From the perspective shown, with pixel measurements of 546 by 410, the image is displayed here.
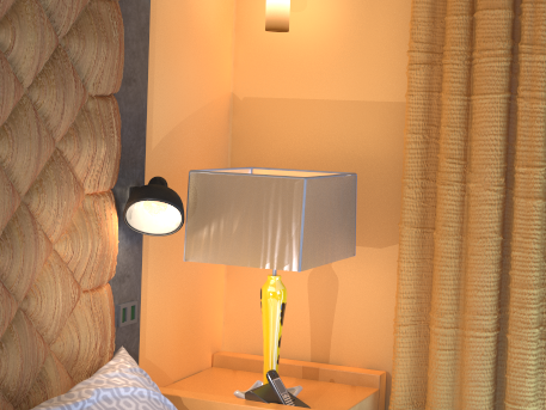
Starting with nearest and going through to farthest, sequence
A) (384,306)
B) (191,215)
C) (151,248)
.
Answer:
1. (191,215)
2. (151,248)
3. (384,306)

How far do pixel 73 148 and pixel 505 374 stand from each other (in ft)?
5.32

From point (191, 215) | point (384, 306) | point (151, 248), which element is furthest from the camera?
point (384, 306)

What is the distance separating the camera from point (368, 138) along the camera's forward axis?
3.95m

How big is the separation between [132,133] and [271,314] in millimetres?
770

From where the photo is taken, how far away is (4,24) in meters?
2.83

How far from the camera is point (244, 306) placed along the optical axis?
421cm

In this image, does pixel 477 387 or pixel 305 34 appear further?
pixel 305 34

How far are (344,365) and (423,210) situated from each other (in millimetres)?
724

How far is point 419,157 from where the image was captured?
3679 mm

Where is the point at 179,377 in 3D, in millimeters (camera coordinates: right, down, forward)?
(-339, 632, 3959)

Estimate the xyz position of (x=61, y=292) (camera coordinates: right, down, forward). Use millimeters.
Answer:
(-600, 248, 3091)

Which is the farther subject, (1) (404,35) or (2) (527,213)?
(1) (404,35)

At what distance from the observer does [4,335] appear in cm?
293

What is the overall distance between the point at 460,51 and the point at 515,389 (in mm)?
1157

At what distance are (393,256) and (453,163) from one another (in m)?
0.51

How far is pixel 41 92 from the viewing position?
2.97 meters

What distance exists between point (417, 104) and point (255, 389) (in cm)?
112

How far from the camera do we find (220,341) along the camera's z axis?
4.24 meters

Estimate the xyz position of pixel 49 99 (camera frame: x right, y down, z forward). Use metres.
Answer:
(-0.62, -0.29, 2.99)

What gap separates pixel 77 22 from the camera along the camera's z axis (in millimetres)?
3125

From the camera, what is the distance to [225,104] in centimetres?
414

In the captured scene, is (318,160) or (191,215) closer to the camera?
(191,215)
